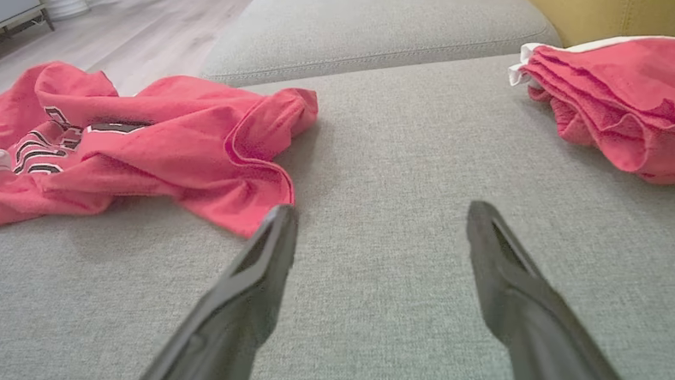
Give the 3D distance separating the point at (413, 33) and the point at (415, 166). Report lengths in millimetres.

385

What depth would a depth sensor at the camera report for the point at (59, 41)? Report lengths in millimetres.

2479

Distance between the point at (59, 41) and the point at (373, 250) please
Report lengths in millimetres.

2899

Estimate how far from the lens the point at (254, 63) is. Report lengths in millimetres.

607

